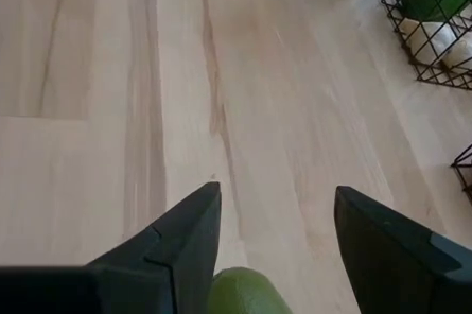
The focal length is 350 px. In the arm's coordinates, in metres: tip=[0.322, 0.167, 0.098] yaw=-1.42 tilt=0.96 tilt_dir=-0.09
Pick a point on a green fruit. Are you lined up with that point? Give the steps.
Green fruit: pixel (248, 306)
Going straight down, the gripper lands at: (205, 269)
Offset right in the image: about 0.013 m
Offset up in the image: about -0.023 m
Image right, in the arm's axes = (cos(yaw), sin(yaw)) = (cos(-1.42), sin(-1.42)) = (0.150, -0.989)
Image up, in the arm's axes = (-sin(yaw), cos(yaw)) = (0.989, 0.150)
Move = offset right * image right + offset up * image up = 0.013 * (0.150, -0.989) + (-0.023) * (0.989, 0.150) = (-0.021, -0.016) m
New position = tip + move = (0.322, 0.167) + (-0.021, -0.016) = (0.301, 0.151) m
Length of the move = sqrt((-0.021)^2 + (-0.016)^2) = 0.026 m
Lined up (within 0.02 m)? 0.026 >= 0.02, so no
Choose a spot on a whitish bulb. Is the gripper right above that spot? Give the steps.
Whitish bulb: pixel (430, 35)
Going straight down, the gripper lands at: (205, 269)
Offset right in the image: about 0.237 m
Offset up in the image: about 0.264 m
Image right, in the arm's axes = (cos(yaw), sin(yaw)) = (cos(-1.42), sin(-1.42)) = (0.150, -0.989)
Image up, in the arm's axes = (-sin(yaw), cos(yaw)) = (0.989, 0.150)
Move = offset right * image right + offset up * image up = 0.237 * (0.150, -0.989) + 0.264 * (0.989, 0.150) = (0.297, -0.195) m
New position = tip + move = (0.322, 0.167) + (0.297, -0.195) = (0.619, -0.028) m
Length of the move = sqrt(0.297^2 + (-0.195)^2) = 0.355 m
Lined up (within 0.02 m)? 0.355 >= 0.02, so no
